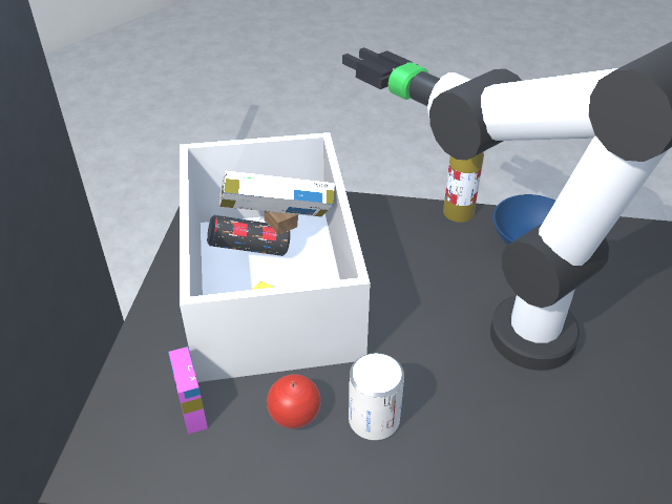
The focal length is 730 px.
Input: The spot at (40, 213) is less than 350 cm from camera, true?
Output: yes
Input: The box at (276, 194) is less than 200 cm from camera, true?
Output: yes
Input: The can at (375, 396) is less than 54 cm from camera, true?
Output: no
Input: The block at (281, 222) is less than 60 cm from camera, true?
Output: no
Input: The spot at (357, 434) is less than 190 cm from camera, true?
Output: yes
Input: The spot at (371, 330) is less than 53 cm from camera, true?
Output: no
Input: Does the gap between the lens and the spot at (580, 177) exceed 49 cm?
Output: yes
